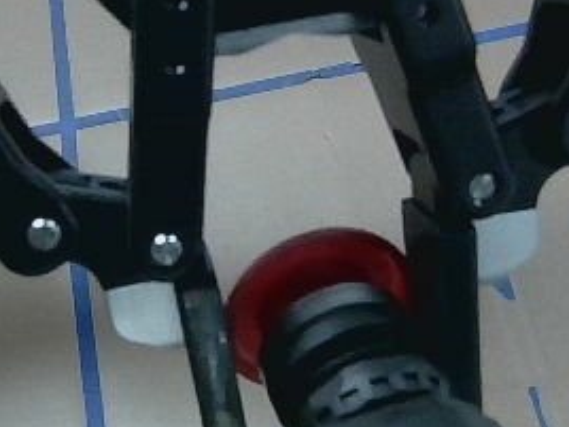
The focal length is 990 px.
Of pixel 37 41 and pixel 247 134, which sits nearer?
pixel 247 134

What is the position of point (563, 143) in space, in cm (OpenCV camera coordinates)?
(4.5, -1.1, 16.2)

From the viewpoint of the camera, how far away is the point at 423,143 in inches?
6.33

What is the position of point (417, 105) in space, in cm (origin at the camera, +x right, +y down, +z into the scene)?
(2.1, -1.7, 15.7)

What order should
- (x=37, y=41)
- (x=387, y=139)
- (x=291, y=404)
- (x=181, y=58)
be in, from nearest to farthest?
(x=181, y=58)
(x=291, y=404)
(x=387, y=139)
(x=37, y=41)

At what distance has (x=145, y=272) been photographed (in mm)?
158

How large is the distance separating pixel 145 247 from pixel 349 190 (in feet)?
1.471

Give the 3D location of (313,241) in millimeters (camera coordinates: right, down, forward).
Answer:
(5, 5, 177)

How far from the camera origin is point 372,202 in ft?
1.946

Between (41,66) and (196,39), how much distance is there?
21.90 inches

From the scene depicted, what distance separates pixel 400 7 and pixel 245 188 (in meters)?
0.460

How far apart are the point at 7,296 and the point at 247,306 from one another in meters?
0.439

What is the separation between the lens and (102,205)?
155 mm

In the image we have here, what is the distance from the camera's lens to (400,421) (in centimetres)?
15.1

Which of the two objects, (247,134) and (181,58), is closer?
(181,58)

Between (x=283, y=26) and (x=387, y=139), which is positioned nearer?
(x=283, y=26)

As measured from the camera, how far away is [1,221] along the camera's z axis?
0.152m

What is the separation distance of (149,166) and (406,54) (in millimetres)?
43

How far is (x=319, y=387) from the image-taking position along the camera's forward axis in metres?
0.163

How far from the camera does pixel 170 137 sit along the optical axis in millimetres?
151

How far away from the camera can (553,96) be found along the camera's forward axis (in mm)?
164

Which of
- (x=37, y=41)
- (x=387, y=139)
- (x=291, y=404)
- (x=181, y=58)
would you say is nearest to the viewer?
(x=181, y=58)

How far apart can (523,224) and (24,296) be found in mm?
461
